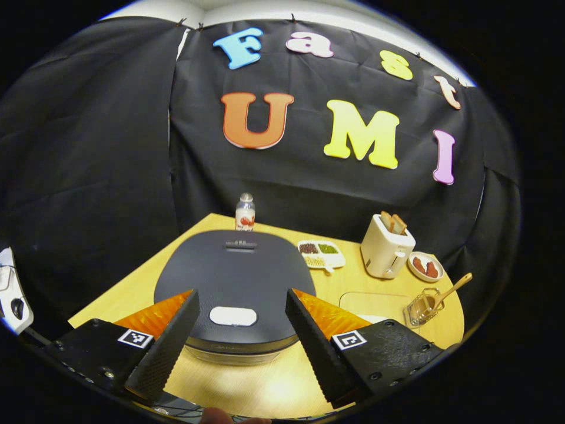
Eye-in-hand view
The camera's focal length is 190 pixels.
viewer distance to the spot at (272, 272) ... 243 mm
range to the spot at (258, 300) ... 191 mm
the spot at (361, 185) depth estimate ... 732 mm
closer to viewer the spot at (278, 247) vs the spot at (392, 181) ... the spot at (278, 247)
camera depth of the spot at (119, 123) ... 443 mm
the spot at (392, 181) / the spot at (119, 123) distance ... 1159 mm
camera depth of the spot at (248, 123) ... 693 mm
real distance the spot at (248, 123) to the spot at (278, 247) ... 631 mm
